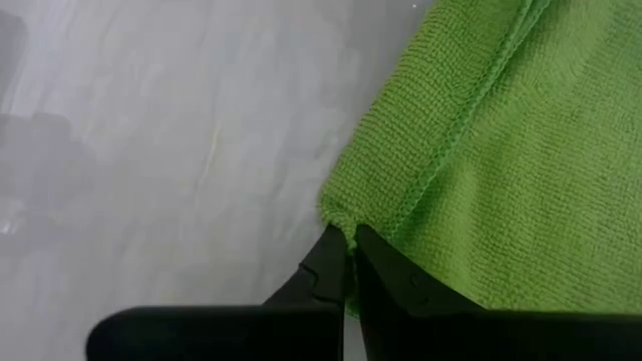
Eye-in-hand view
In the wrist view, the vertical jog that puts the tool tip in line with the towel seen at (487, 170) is 1.8 cm up.
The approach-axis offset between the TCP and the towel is 1.6 cm.
